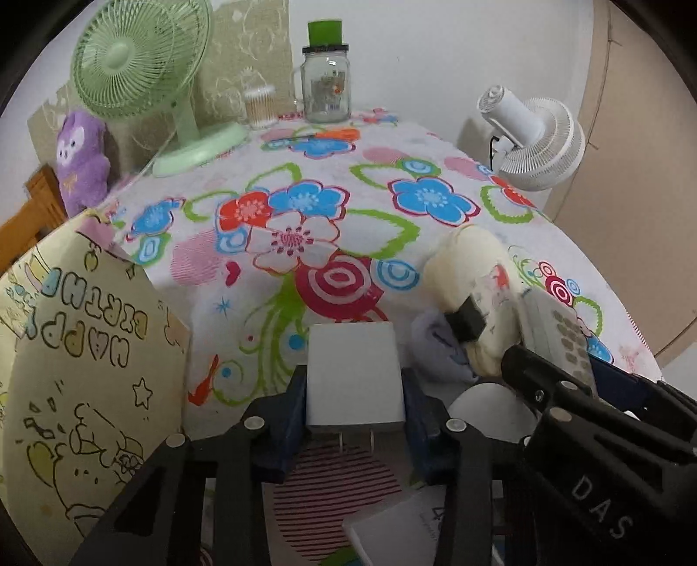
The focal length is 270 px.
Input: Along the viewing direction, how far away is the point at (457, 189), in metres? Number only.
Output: 0.232
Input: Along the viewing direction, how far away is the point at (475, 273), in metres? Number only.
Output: 0.117
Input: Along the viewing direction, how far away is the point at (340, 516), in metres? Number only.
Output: 0.090
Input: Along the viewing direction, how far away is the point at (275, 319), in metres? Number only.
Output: 0.149
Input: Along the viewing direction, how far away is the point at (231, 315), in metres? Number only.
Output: 0.150
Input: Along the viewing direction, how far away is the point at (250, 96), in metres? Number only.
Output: 0.327
